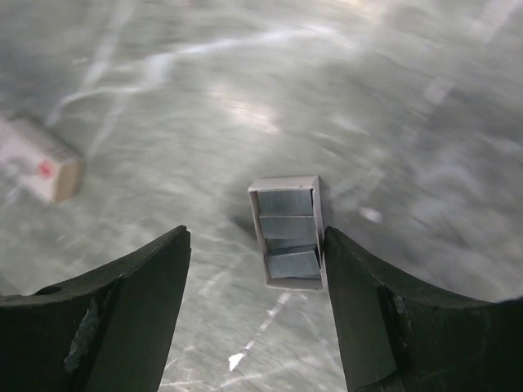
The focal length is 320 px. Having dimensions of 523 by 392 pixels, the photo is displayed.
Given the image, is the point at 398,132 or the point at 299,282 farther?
the point at 299,282

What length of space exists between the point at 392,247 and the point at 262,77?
0.317ft

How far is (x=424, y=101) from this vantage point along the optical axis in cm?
12.2

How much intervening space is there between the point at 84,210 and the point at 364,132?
0.179m

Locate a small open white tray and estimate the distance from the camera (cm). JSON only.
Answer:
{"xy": [285, 241], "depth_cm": 16.1}

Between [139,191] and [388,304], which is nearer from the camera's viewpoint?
[388,304]

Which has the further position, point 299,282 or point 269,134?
point 299,282

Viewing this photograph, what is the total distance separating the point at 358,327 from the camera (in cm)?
9.1

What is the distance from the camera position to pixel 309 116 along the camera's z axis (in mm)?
138

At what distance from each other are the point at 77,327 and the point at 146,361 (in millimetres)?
43

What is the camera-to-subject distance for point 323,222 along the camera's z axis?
15.5cm

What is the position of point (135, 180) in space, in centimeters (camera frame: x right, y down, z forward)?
(-7.6, -0.8, 18.3)

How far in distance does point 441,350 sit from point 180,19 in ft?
0.496

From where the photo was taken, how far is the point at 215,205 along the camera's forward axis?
0.172 metres

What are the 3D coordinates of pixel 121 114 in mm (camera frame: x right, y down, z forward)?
(-78, -42, 170)

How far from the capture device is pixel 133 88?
0.530 feet

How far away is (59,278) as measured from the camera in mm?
245

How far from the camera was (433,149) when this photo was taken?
0.127m
